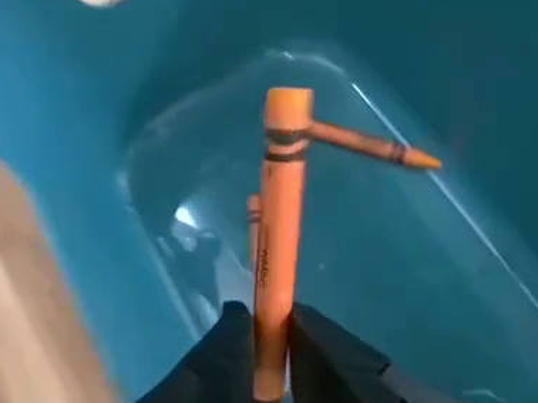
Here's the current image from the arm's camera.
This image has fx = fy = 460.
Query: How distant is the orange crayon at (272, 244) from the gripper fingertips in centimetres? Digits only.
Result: 2.4
